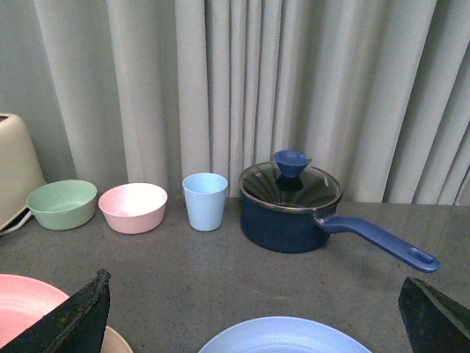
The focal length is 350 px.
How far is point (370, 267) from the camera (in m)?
0.52
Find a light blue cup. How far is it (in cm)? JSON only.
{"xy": [203, 195], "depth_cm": 55.3}
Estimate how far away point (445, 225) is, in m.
0.62
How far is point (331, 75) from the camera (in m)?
0.57
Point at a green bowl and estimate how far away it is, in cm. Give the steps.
Location: (62, 213)
Edge pixels: (27, 204), (95, 204)
Size in the image = 95 - 27 = 68 px
Physical size: about 11.5 cm
Distance = focal length * physical size / size in the image = 350 * 11.5 / 68 = 59.2 cm
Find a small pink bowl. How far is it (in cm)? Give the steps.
Location: (133, 208)
Edge pixels: (99, 208), (165, 208)
Size in the image = 165 - 99 = 66 px
Physical size: about 11.3 cm
Distance = focal length * physical size / size in the image = 350 * 11.3 / 66 = 59.9 cm
